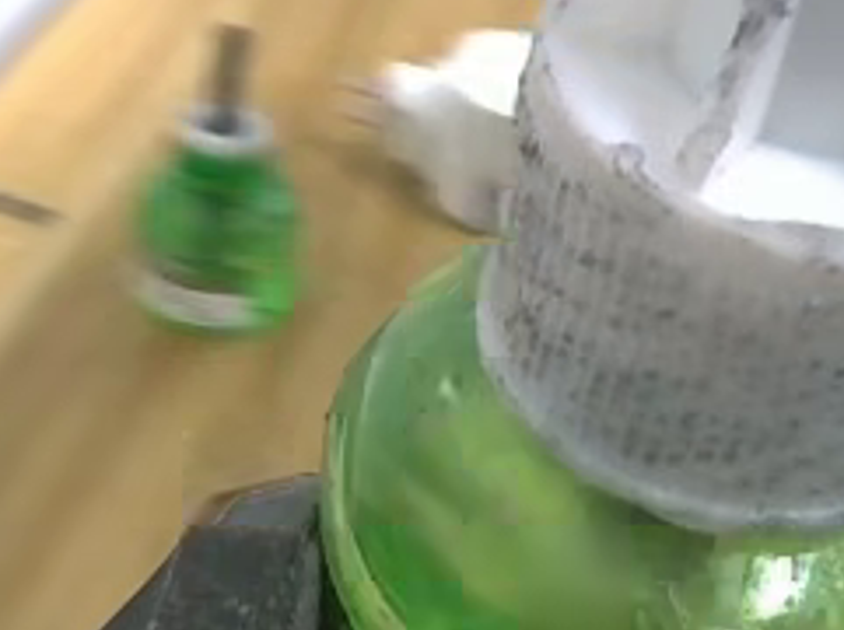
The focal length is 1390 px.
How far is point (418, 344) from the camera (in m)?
0.073
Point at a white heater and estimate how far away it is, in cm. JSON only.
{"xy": [450, 117], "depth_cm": 41.6}
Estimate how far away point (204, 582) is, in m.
0.074
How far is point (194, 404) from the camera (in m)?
0.356
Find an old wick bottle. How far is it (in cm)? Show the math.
Pixel: (222, 218)
Edge pixels: (145, 180), (288, 180)
Size in pixels = 288 - 145 = 143 px
Actual size ≈ 3.6 cm
Depth = focal length * actual size / size in pixels = 1390 * 3.6 / 143 = 35.0 cm
